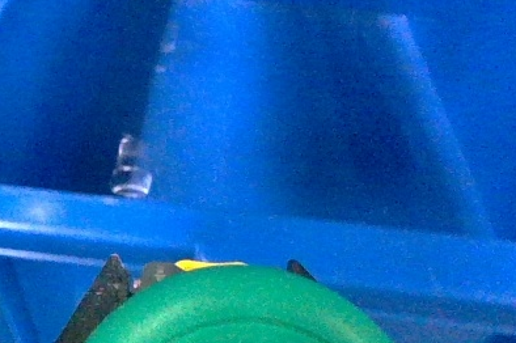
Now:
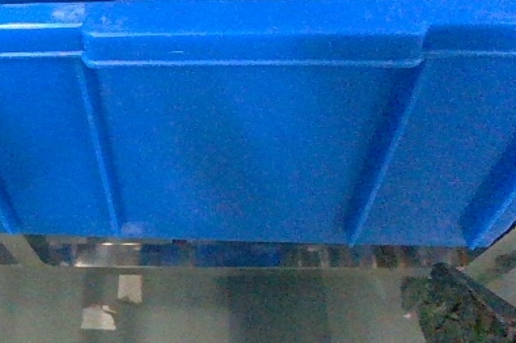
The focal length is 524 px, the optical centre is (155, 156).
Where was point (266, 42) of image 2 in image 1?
[429, 305]
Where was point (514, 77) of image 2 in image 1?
out of view
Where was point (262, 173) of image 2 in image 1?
out of view
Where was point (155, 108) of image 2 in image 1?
hidden
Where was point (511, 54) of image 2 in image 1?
out of view
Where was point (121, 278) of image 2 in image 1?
hidden
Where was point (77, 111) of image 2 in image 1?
hidden
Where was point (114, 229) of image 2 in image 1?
out of view
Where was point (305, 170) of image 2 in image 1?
out of view
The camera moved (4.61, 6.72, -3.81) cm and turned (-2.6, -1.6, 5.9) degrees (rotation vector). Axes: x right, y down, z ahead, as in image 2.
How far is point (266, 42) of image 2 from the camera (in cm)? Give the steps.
Same point in image 1: (429, 305)
Lens distortion: small
With the camera's turn undone = (429, 305) rotated by (2.6, 1.6, -5.9) degrees = (458, 252)
Shift in y = 252 − 42 = 210 px
Pixels from centre = 252 − 156 = 96 px
Depth = (focal length × move down − pixels from centre × move ahead) / shift = (524 × 6.72 − 96 × (-3.81)) / 210 = (3521.28 − (-365.76)) / 210 = 3887.04 / 210 = 18.5 cm
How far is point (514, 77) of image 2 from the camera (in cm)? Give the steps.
Same point in image 1: out of view, so can't triangulate
Depth ≈ 20.2 cm
